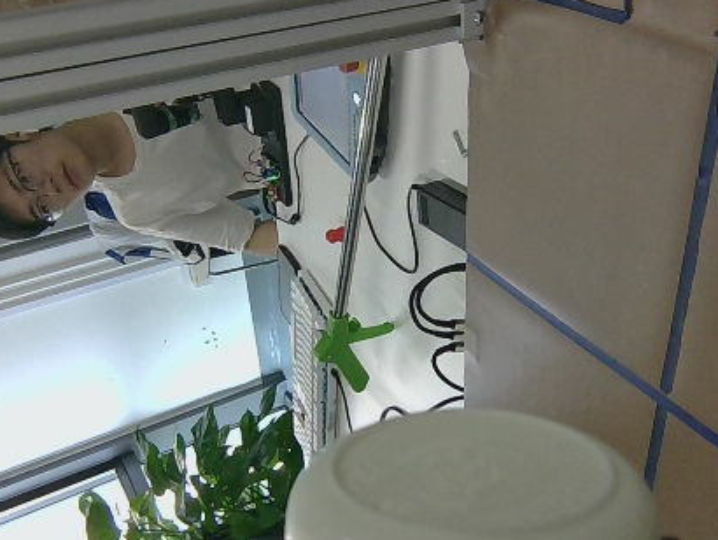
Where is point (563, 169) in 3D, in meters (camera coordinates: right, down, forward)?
(0.147, -0.073, 0.583)

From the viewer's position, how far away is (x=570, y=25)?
534mm

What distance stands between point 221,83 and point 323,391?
928 millimetres

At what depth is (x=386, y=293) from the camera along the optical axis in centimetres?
109.4

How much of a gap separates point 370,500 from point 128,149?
1446 millimetres

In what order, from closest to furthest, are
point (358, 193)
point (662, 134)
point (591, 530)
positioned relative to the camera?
1. point (591, 530)
2. point (662, 134)
3. point (358, 193)

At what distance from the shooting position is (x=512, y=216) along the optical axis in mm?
658

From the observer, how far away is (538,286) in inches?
25.78

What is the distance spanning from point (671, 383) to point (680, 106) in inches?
7.54

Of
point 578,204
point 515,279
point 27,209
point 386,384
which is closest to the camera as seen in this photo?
point 578,204

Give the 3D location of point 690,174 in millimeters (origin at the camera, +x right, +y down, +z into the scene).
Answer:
(199, -57, 480)

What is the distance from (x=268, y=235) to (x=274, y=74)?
1.07m

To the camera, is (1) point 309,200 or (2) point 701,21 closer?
(2) point 701,21

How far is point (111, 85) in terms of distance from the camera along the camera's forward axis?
1.612 feet

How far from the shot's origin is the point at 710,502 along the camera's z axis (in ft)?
1.80

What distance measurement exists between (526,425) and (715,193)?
0.38 meters

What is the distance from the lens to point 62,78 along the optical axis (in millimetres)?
476

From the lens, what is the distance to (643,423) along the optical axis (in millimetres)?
587

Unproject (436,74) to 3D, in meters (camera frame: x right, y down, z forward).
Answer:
(0.080, -0.199, 0.830)

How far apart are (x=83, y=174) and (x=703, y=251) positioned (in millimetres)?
1168

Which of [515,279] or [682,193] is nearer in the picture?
[682,193]

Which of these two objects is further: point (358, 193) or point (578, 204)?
point (358, 193)

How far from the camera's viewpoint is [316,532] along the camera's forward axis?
117mm
